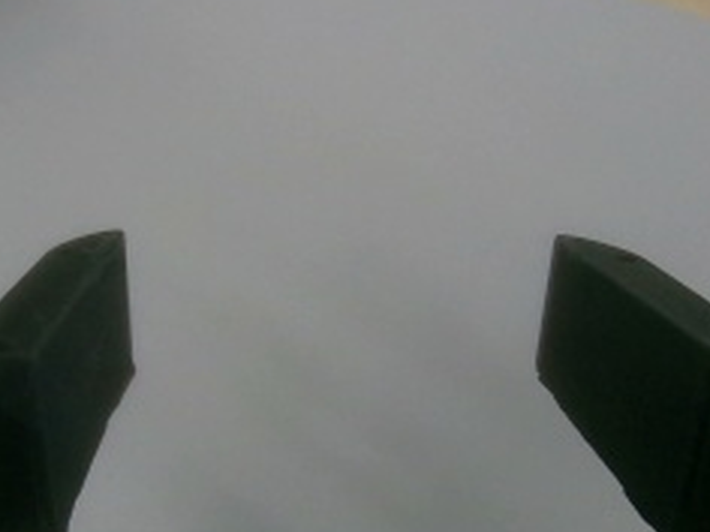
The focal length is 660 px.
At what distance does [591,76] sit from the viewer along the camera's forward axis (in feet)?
1.030

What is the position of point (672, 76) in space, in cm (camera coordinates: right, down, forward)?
(14.7, -8.9, 31.9)

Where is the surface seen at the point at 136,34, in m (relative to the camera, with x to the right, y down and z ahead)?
(-0.107, -0.114, 0.306)

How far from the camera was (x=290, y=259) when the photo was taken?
0.739ft

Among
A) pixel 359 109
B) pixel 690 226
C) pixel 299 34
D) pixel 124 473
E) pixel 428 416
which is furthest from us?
pixel 299 34

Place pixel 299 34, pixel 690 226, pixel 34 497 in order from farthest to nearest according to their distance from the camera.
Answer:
pixel 299 34 > pixel 690 226 > pixel 34 497

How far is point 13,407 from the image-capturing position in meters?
0.067

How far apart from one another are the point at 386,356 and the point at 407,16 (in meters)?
0.205

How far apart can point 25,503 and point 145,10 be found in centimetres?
30.6

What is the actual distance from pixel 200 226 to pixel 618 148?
0.573 ft

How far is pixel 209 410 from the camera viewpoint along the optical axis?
0.187 metres

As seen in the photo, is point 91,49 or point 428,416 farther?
point 91,49

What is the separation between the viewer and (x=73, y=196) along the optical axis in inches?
9.18

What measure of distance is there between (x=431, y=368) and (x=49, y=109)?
192 millimetres

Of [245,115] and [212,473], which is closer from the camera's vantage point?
[212,473]

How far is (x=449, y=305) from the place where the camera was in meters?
0.220

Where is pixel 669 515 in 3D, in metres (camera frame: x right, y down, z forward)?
(0.036, 0.029, 0.082)

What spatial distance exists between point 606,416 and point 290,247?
0.149 meters

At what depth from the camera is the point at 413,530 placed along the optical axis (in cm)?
17.3

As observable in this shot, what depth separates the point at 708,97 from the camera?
1.018 ft

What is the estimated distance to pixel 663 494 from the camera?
0.083m

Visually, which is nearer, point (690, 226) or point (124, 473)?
point (124, 473)

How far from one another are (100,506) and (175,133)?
152 millimetres
